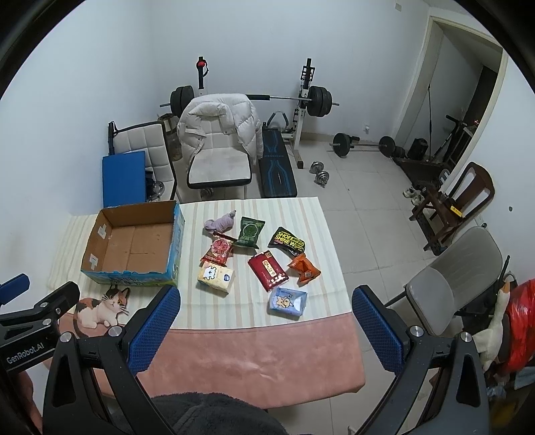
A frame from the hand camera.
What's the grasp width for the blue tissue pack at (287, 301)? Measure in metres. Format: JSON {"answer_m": 0.072}
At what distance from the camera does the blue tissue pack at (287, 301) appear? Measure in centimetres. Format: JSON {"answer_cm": 52.9}
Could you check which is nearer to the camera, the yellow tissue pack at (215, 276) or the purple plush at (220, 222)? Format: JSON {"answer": "yellow tissue pack"}
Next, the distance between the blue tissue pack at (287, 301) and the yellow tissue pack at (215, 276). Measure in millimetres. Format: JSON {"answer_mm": 206}
